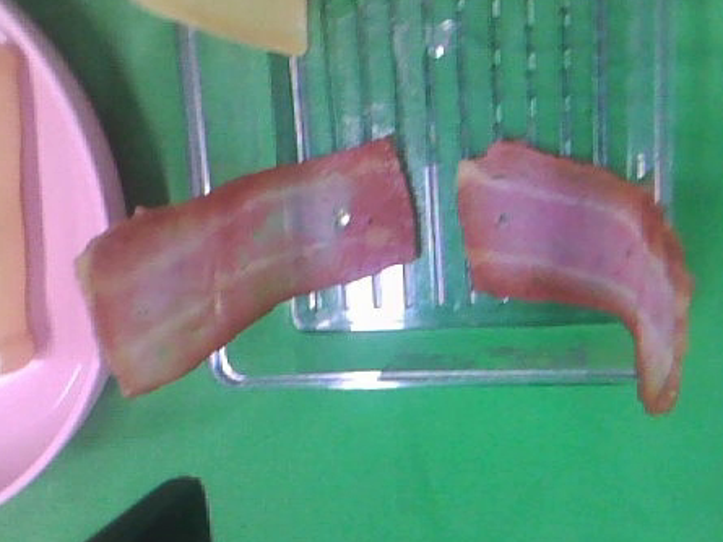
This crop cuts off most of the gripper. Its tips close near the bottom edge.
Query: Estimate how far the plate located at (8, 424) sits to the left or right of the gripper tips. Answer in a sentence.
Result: The off-center distance of the plate located at (8, 424) from the gripper centerline is 16.0 cm to the left.
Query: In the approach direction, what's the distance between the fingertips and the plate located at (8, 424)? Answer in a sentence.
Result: The plate located at (8, 424) lies ahead of the gripper tips, along the gripper axis, by 16.5 cm.
